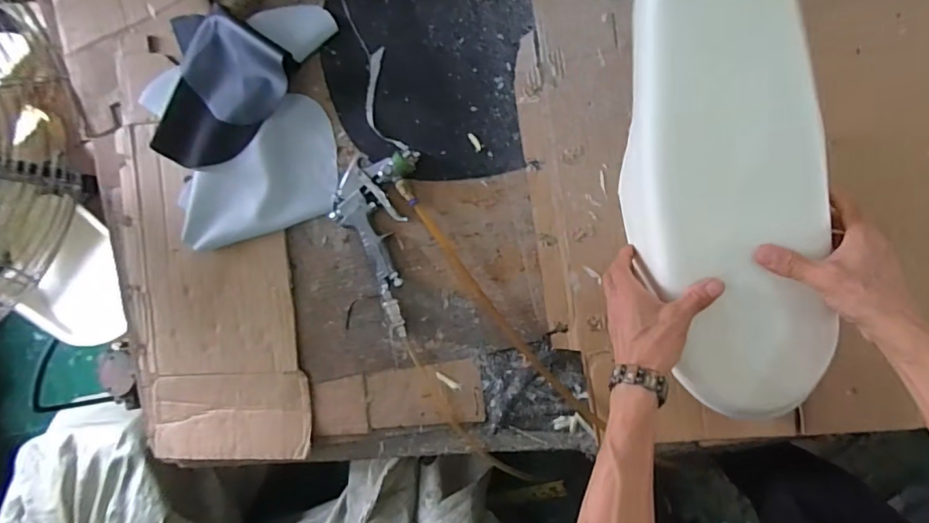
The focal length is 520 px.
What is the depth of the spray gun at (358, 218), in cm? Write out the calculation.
Endpoints: (406, 149), (395, 337)
Physical span ≈ 24.7 cm
Span in pixels = √((406 - 395)² + (337 - 149)²) = 188 px
Depth = focal length · physical span / span in pixels = 520 · 24.7 / 188 = 68.3 cm
